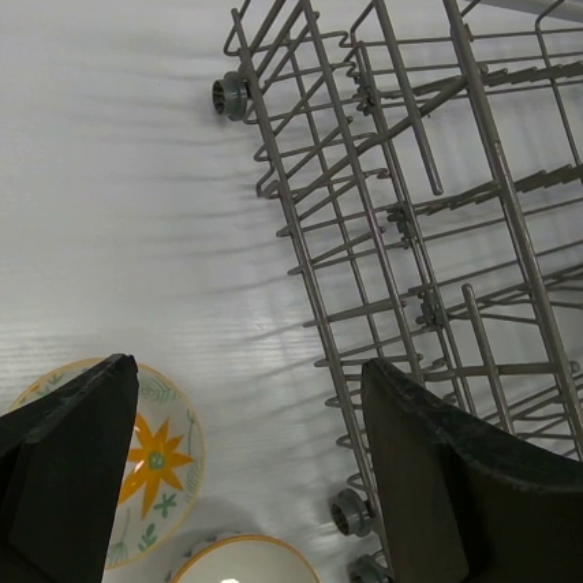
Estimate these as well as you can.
In the direction the fingers point, how far is the caster wheel @ (230, 90) ahead of the jaws? Roughly is fine. -> 29 centimeters
Exercise: find the lateral displacement from the fingertips to the rack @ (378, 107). Roughly is fine. -> right: 9 centimeters
Is the caster wheel @ (230, 90) positioned to the left or right of the gripper in this frame? -> left
Forward distance along the gripper's pointing direction, fingertips to the rack? Roughly is fine. -> 32 centimeters
